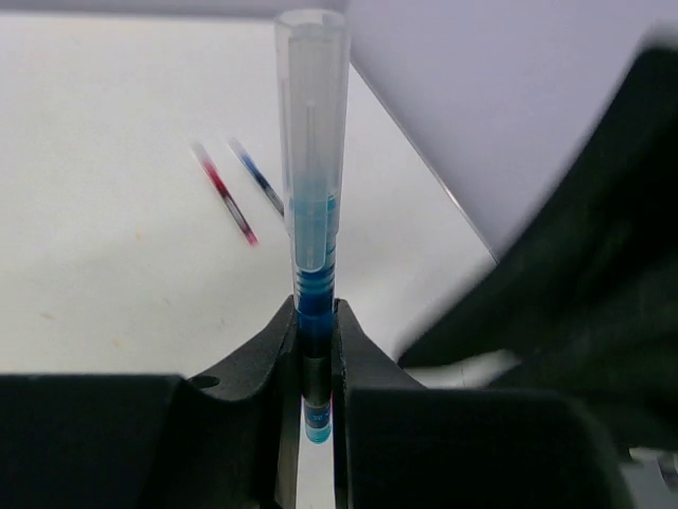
| depth of pixel (671, 259) | 10 centimeters |
| depth of pixel (530, 104) | 65 centimeters |
| depth of pixel (256, 238) | 48 centimeters |
| depth of pixel (456, 228) | 70 centimeters |
| depth of pixel (586, 144) | 12 centimeters |
| depth of pixel (531, 358) | 10 centimeters |
| pixel (256, 238) ↔ pixel (671, 259) distance | 42 centimeters |
